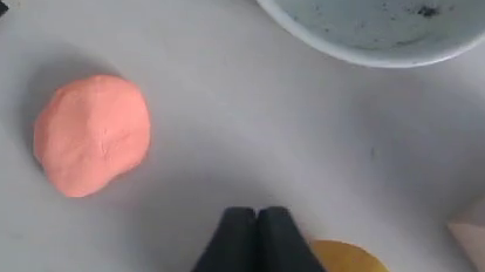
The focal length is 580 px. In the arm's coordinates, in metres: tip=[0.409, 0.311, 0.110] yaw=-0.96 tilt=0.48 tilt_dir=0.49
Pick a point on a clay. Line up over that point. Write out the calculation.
Clay: at (93, 130)
Spot straight below the gripper: (228, 202)
Error right in the image: about -0.058 m
Error up in the image: about 0.029 m
Image right, in the arm's axes = (cos(yaw), sin(yaw)) = (cos(-0.96), sin(-0.96)) = (0.574, -0.819)
Image up, in the arm's axes = (-sin(yaw), cos(yaw)) = (0.819, 0.574)
Move = error right * image right + error up * image up = -0.058 * (0.574, -0.819) + 0.029 * (0.819, 0.574) = (-0.010, 0.064) m
Target = tip + move = (0.409, 0.311) + (-0.010, 0.064) = (0.399, 0.375) m
Length of the move = sqrt((-0.010)^2 + 0.064^2) = 0.065 m
Lined up before the move (within 0.02 m)? 0.065 >= 0.02, so no
